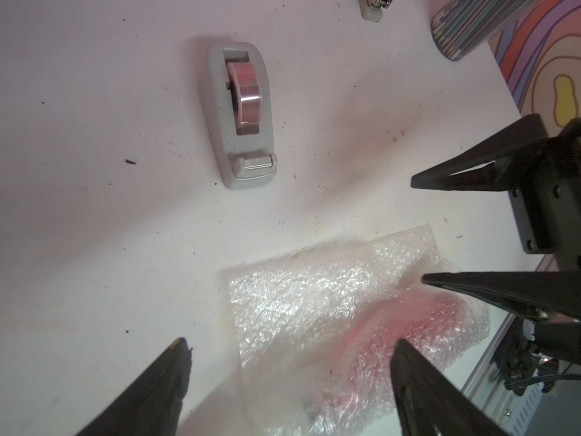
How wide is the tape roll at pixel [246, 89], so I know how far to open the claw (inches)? approximately 0.9 in
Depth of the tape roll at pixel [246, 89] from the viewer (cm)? approximately 19.7 cm
